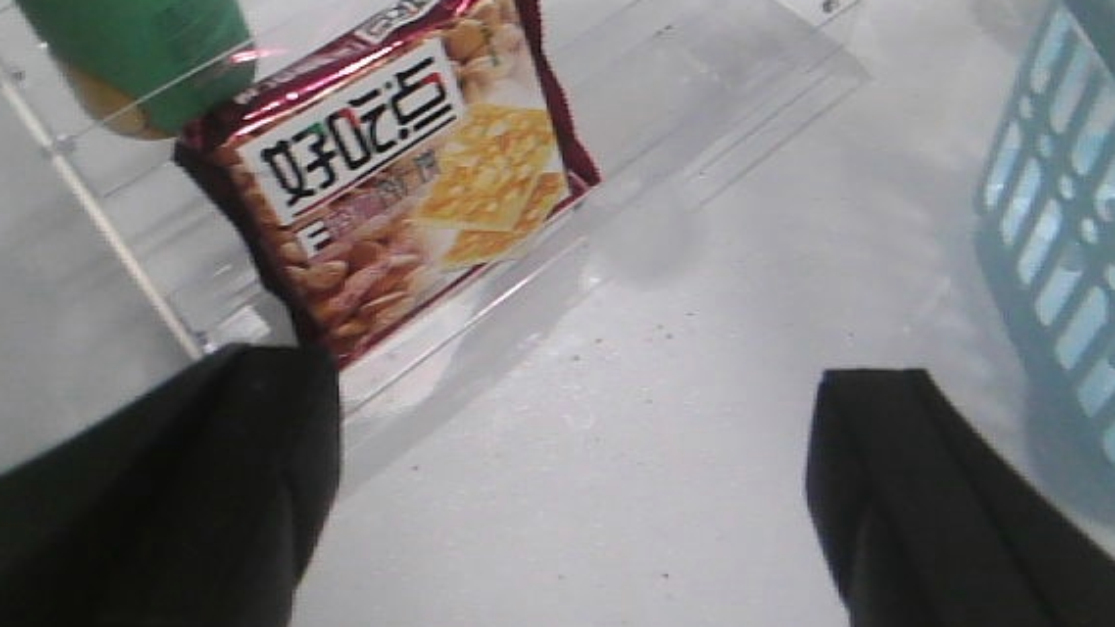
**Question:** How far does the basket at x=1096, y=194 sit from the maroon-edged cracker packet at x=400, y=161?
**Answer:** 242 millimetres

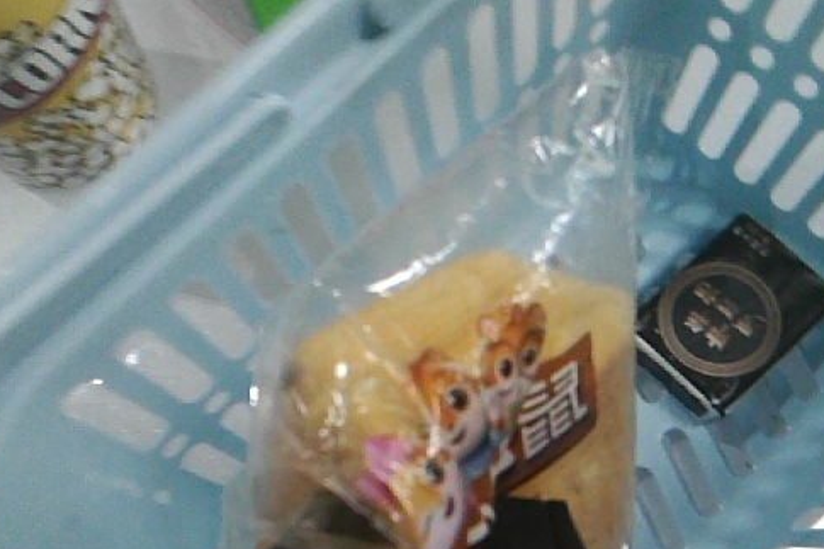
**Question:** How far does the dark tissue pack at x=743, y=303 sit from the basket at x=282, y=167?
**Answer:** 200 millimetres

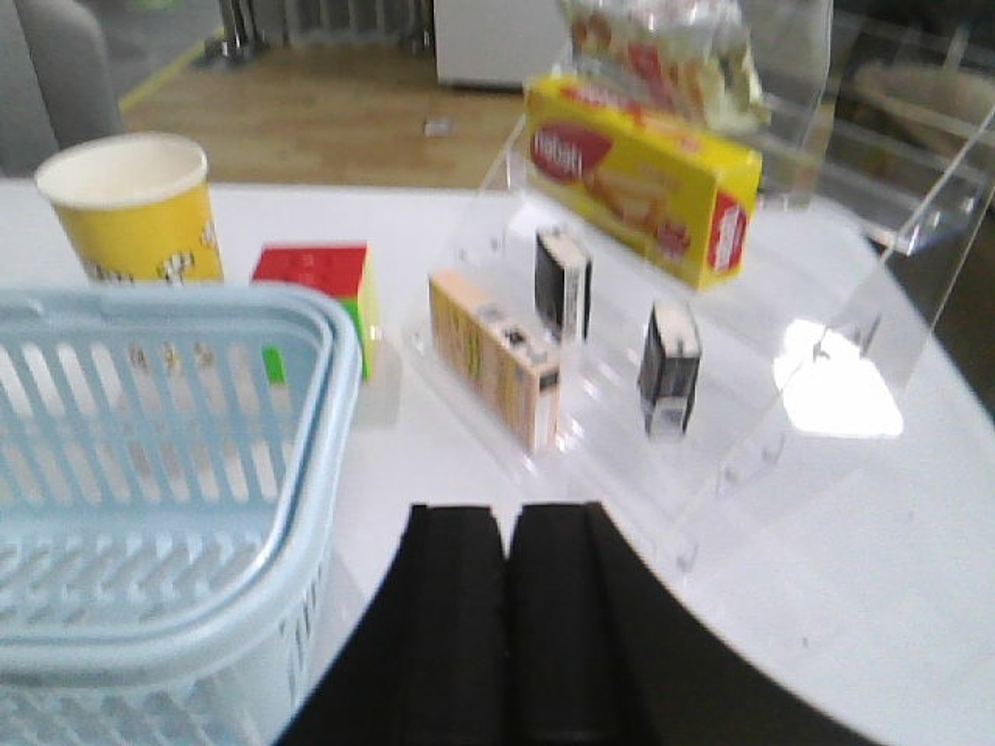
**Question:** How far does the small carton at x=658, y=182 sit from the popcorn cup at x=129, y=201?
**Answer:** 356 millimetres

